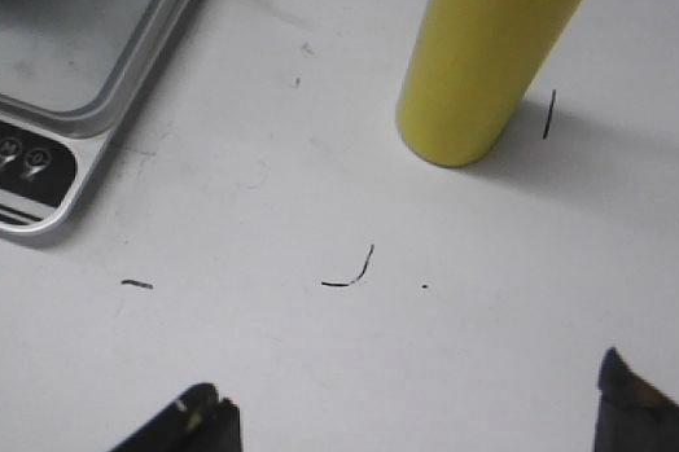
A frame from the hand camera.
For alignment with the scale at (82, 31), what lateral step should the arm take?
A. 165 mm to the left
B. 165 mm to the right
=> A.
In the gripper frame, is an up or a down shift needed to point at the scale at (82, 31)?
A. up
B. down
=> A.
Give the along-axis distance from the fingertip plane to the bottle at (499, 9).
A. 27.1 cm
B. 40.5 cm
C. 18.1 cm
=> C.
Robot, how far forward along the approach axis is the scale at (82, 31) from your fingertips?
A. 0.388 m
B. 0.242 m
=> B.
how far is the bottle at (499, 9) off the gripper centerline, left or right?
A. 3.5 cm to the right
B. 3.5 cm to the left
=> A.
